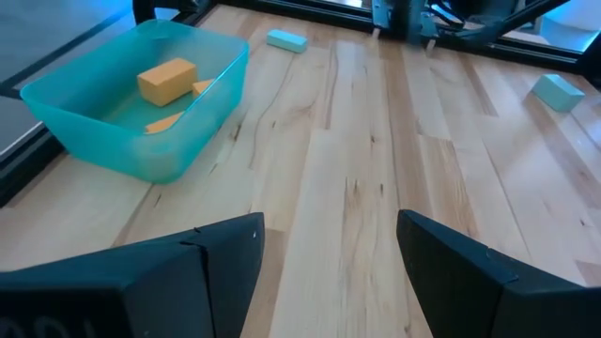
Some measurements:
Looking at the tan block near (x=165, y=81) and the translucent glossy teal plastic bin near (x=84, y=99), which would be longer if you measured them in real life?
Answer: The translucent glossy teal plastic bin
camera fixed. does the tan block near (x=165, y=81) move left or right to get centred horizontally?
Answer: Right
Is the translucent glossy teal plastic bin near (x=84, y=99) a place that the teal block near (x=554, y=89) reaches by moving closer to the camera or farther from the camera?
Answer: Closer
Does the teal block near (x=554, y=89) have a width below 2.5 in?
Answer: Yep
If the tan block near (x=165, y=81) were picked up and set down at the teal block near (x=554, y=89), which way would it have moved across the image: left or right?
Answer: Right
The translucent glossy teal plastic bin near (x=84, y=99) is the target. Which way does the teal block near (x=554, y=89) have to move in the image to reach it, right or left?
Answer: Left
